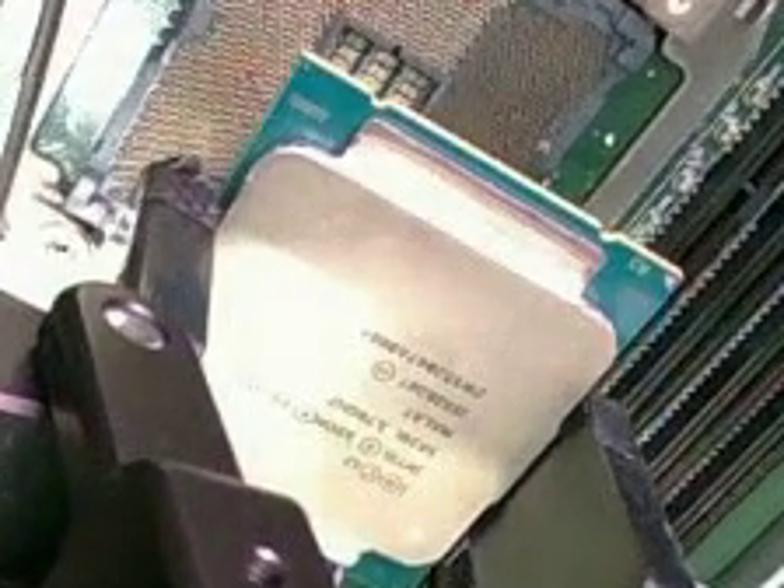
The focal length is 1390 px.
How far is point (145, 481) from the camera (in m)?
0.09
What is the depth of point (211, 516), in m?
0.09
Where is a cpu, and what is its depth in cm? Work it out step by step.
Position in the image: (421, 418)
Endpoints: (214, 239), (551, 440)
Size in the image = sqrt((551 - 214)^2 + (440 - 239)^2) = 392 px
True size: about 4.3 cm
Distance = focal length * true size / size in the image = 1390 * 4.3 / 392 = 15.2 cm
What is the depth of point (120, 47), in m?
0.17
